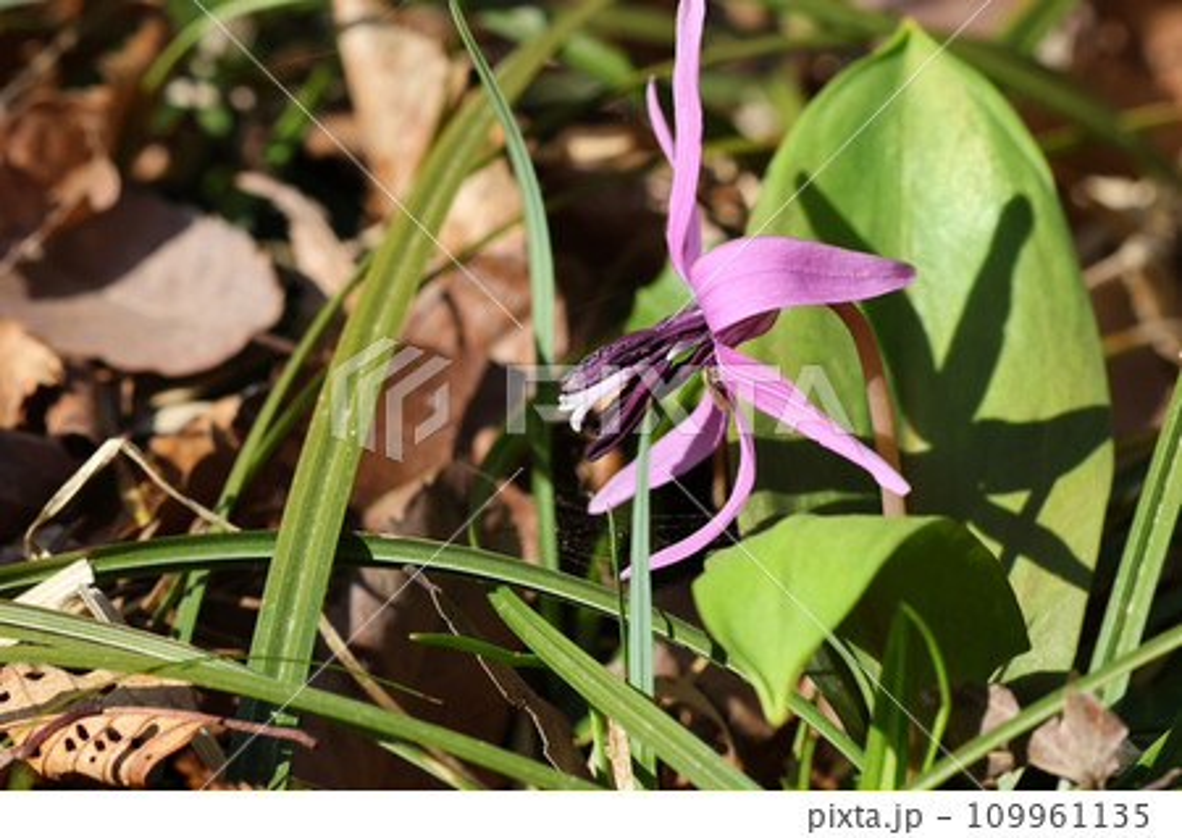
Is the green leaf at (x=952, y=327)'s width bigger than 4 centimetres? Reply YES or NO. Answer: YES.
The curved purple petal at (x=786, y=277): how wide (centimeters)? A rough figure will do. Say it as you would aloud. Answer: One centimetre.
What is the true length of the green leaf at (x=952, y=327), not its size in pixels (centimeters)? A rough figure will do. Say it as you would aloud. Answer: Thirteen centimetres.
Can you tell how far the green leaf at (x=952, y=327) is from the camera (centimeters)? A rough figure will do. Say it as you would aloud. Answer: Forty-seven centimetres.
